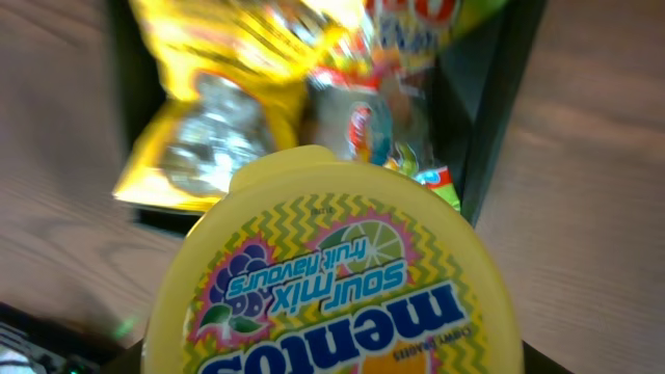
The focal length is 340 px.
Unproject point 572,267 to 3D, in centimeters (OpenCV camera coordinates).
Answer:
(15.9, 5.4, 21.8)

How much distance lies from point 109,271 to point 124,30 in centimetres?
26.3

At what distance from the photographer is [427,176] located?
17.1 cm

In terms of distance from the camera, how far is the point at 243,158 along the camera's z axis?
0.566 ft

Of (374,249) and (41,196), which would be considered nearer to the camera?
(374,249)

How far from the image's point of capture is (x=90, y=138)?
297 mm

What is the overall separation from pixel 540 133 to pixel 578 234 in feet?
0.234

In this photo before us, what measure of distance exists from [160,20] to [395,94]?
0.113m

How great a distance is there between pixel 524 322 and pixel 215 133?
0.249 m

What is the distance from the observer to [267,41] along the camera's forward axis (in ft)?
0.499

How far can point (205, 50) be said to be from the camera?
0.153m

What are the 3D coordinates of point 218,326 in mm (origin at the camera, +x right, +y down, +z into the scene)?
(-20, 25, 60)

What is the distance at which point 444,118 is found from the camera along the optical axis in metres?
0.201

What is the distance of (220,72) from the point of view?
158 millimetres

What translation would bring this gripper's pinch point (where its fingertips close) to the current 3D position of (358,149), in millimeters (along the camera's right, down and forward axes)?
(14, -52, 65)

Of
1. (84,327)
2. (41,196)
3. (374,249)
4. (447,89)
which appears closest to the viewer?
(374,249)

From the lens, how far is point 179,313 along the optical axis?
61 millimetres

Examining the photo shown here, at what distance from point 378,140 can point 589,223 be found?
14.9 cm

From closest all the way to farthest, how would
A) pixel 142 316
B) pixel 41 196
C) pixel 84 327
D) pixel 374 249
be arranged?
pixel 374 249, pixel 41 196, pixel 142 316, pixel 84 327

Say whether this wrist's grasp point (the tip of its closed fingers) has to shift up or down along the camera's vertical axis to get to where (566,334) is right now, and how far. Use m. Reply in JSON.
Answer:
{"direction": "down", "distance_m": 0.071}

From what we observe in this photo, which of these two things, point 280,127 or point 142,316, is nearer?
point 280,127

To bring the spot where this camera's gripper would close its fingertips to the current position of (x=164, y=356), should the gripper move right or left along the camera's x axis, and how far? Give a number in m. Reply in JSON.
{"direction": "left", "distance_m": 0.028}

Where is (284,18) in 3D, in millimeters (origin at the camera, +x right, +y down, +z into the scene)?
(-20, -75, 151)

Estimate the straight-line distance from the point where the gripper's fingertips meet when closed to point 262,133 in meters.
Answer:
0.105

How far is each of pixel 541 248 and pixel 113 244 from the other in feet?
1.272

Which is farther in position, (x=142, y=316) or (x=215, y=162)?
(x=142, y=316)

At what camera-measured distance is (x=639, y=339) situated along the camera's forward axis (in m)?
0.225
